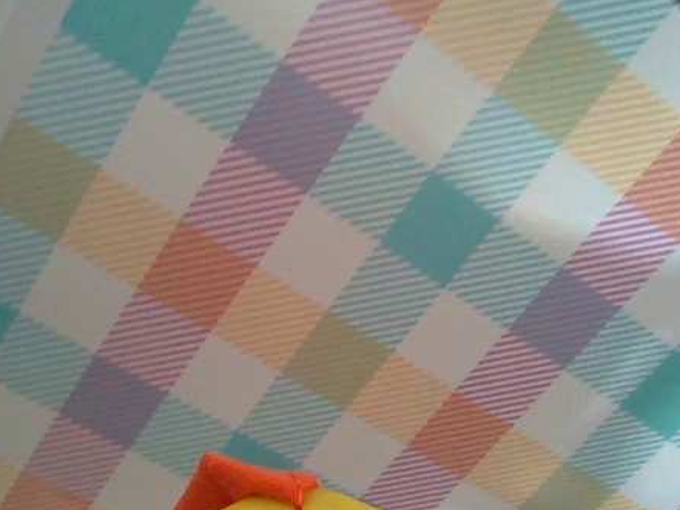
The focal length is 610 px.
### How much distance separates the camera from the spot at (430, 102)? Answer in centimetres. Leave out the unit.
57.7

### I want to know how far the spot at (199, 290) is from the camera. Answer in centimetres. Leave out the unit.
60.5

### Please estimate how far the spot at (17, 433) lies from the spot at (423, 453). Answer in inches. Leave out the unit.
18.0

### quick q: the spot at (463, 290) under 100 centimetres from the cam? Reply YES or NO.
YES.

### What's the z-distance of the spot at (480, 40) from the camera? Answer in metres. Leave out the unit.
0.565

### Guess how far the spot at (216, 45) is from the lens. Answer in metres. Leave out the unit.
0.539

